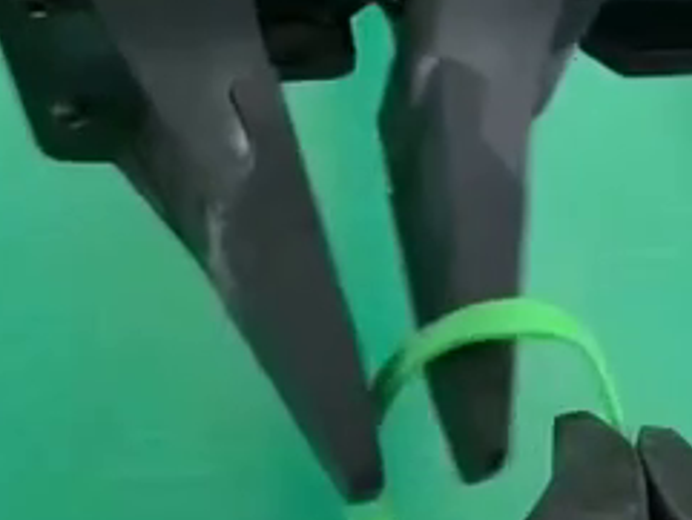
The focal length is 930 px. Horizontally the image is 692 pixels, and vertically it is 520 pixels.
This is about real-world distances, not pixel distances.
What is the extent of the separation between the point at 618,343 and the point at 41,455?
0.17 meters

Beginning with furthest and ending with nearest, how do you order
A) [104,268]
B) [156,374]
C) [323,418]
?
[104,268] → [156,374] → [323,418]

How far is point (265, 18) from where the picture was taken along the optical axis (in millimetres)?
166

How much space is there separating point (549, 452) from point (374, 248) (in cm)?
9.2

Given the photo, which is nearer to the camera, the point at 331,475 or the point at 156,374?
the point at 331,475

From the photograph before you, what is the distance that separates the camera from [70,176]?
0.34 meters

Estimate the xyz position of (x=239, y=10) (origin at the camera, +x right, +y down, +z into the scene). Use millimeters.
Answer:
(-12, -30, 120)

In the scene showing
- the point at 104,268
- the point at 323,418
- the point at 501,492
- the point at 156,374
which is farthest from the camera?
the point at 104,268

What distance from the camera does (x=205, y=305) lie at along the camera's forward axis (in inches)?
11.68

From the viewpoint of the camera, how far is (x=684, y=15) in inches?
7.02

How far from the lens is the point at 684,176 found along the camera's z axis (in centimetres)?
32.6

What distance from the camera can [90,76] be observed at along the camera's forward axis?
139 mm

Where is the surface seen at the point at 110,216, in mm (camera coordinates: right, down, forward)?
(-73, -13, 324)

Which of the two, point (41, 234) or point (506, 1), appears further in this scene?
point (41, 234)

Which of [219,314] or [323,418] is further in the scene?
[219,314]

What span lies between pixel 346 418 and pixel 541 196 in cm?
22.6

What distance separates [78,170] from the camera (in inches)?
13.34

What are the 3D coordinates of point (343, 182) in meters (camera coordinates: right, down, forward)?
(0.001, -0.027, 0.330)

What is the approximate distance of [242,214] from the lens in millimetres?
115

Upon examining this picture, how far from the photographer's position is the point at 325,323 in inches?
4.46

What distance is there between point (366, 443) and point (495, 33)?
0.06 meters

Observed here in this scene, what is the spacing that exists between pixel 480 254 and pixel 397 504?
5.72 inches

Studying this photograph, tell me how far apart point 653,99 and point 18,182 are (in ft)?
0.75
